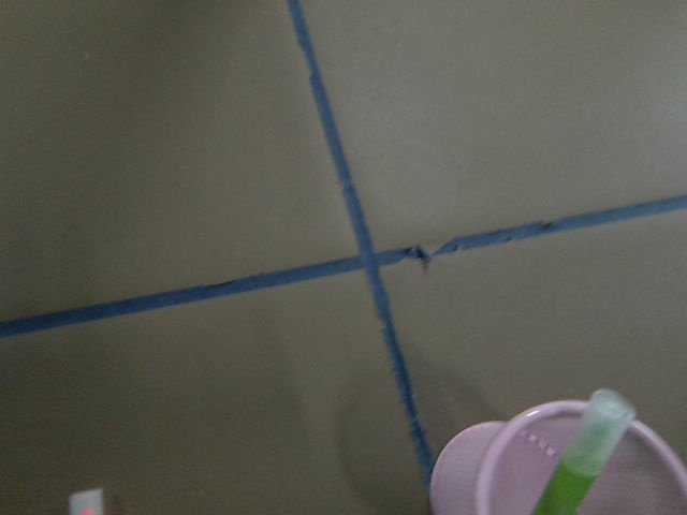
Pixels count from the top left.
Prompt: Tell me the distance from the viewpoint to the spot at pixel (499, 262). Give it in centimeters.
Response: 33.5 cm

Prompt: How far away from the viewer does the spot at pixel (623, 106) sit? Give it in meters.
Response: 0.390 m

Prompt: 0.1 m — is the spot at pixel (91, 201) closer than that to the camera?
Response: no

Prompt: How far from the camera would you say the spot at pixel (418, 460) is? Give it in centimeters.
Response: 28.7 cm

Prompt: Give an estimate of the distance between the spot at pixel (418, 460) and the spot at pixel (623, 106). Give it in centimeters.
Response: 31.2 cm

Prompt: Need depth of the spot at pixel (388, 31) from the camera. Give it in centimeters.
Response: 40.7 cm

